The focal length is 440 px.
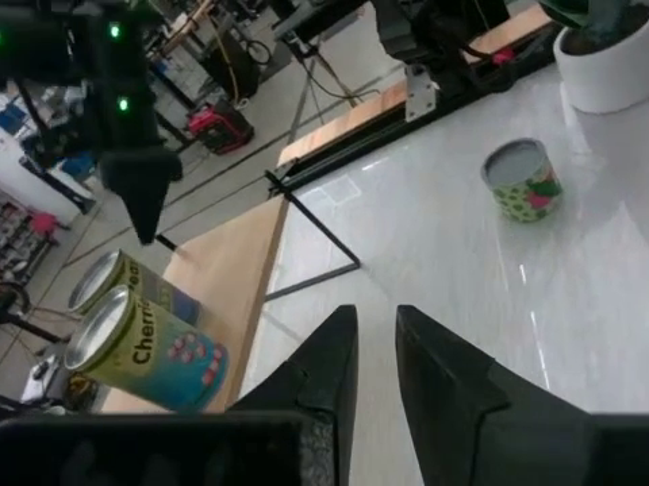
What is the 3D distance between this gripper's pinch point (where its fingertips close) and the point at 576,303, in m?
0.323

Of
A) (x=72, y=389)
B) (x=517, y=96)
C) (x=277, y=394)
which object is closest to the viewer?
(x=277, y=394)

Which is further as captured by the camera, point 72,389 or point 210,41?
point 210,41

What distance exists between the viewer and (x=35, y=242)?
491.9 cm

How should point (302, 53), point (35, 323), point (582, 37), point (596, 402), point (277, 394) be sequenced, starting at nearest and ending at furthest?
point (277, 394), point (596, 402), point (582, 37), point (302, 53), point (35, 323)

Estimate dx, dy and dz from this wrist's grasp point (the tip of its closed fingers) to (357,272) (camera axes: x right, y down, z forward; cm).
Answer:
(3.0, 1.7, 45.2)

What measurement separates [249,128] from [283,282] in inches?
132.65

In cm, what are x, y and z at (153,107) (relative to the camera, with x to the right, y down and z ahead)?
(-15.4, -12.3, 39.9)

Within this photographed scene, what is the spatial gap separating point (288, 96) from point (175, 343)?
373.5 centimetres

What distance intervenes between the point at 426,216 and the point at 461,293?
0.434ft

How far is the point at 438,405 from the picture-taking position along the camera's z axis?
0.238 ft

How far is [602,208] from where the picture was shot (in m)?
0.398

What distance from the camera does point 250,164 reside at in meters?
3.389

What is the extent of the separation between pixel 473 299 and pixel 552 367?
103 millimetres

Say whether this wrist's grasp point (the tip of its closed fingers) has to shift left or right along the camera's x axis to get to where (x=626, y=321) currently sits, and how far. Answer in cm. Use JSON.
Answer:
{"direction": "right", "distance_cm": 21.9}

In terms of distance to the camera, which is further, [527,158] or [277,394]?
[527,158]

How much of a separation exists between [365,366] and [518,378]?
409 millimetres

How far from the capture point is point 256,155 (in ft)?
11.248

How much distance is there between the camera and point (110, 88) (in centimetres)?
37.2

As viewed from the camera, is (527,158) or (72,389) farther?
(72,389)

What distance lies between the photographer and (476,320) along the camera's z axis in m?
0.411

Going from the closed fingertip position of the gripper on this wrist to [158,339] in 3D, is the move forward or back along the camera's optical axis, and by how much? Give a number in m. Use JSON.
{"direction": "forward", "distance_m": 0.204}

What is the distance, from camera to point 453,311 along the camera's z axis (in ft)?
1.422

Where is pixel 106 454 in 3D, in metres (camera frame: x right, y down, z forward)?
(-0.018, 0.017, 0.036)

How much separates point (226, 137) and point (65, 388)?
88.73 inches

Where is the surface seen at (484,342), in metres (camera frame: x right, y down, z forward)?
(0.146, 0.090, 0.392)

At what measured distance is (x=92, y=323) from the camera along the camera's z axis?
0.329 metres
